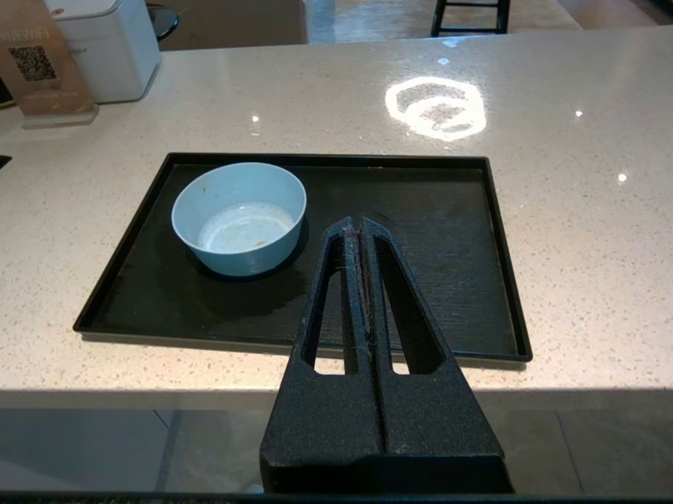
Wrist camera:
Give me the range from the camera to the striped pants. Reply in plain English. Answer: I can't tell, because I don't see any striped pants.
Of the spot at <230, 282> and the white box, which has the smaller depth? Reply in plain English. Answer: That would be the spot at <230, 282>.
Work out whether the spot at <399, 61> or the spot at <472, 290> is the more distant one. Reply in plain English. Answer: Farther: the spot at <399, 61>
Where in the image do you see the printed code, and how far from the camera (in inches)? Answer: <26, 59>, 22.0 inches
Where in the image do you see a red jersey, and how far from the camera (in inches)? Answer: I can't tell, because I don't see any red jersey.
